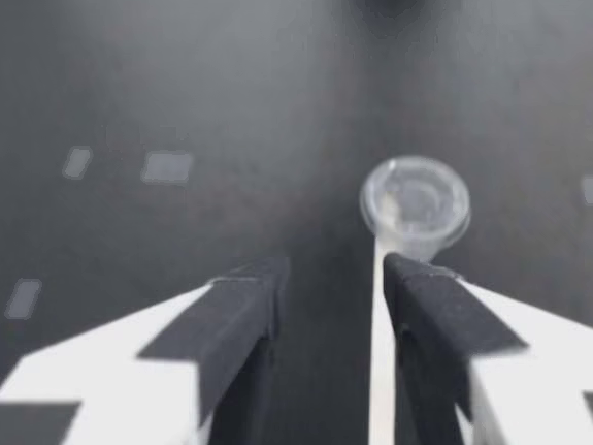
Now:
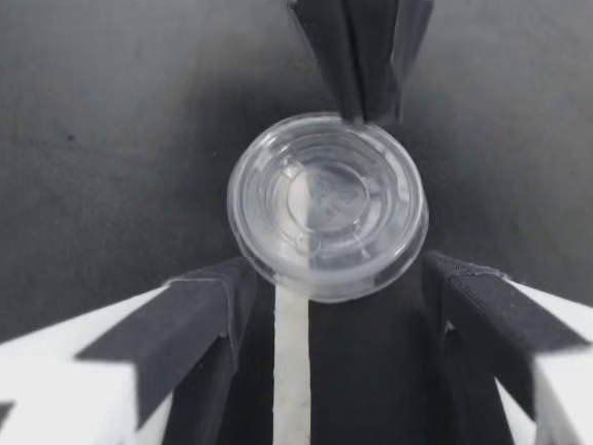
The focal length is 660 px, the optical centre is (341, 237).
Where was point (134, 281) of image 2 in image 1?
[294, 246]
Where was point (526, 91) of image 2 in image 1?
[530, 164]
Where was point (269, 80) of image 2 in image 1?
[375, 144]
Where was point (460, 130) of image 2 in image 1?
[489, 182]
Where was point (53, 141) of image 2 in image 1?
[246, 167]
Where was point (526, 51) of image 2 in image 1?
[531, 141]
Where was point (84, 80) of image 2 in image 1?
[264, 135]
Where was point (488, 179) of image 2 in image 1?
[504, 210]
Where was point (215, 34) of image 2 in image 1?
[343, 116]
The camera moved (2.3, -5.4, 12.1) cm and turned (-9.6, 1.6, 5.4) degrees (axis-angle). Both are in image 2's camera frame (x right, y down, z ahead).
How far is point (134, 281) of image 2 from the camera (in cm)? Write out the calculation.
Match in image 1: (294, 246)
Lens distortion: small
With the camera's turn undone = (294, 246) rotated by (9.6, -1.6, -5.4) degrees = (271, 140)
Shift in y = 140 − 281 = -141 px
Pixels from centre = 140 − 237 = -97 px
Depth = (focal length × move down − pixels from centre × move ahead) / shift = (660 × (-5.4) − (-97) × 12.1) / (-141) = (-3564 − (-1173.7)) / (-141) = -2390.3 / (-141) = 17.0 cm
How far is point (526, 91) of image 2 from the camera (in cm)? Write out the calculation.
Match in image 1: (530, 164)
Lens distortion: small
With the camera's turn undone = (530, 164) rotated by (9.6, -1.6, -5.4) degrees = (503, 33)
Shift in y = 33 − 91 = -58 px
Pixels from centre = 33 − 237 = -204 px
Depth = (focal length × move down − pixels from centre × move ahead) / shift = (660 × (-5.4) − (-204) × 12.1) / (-58) = (-3564 − (-2468.4)) / (-58) = -1095.6 / (-58) = 18.9 cm
